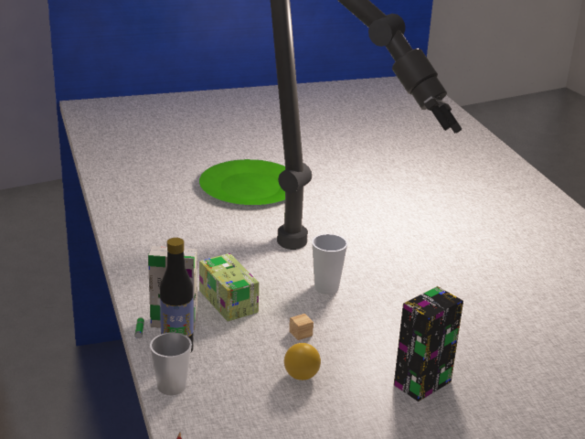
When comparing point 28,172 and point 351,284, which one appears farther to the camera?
point 28,172

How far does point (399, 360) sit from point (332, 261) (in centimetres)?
31.3

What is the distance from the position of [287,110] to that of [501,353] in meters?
0.659

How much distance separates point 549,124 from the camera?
5199mm

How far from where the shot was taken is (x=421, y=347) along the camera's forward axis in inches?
64.60

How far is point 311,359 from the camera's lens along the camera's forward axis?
1696mm

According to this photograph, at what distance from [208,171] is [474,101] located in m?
3.282

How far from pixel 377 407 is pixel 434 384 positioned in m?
0.116

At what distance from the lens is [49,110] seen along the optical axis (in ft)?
13.804

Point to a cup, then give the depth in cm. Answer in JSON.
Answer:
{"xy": [171, 361], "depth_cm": 163.2}

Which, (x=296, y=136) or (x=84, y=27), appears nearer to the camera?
(x=296, y=136)

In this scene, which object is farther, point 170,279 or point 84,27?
point 84,27

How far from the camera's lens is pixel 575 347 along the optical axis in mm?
1854

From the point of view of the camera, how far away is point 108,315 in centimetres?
325.6

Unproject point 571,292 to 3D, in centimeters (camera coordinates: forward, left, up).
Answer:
(203.2, -59.3, -15.4)

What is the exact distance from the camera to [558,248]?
2195 millimetres

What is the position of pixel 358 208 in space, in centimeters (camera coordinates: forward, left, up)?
(232.8, -16.1, 2.8)

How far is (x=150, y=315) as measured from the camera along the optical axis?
6.044ft

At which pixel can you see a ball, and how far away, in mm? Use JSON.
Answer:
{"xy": [302, 361], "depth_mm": 1692}
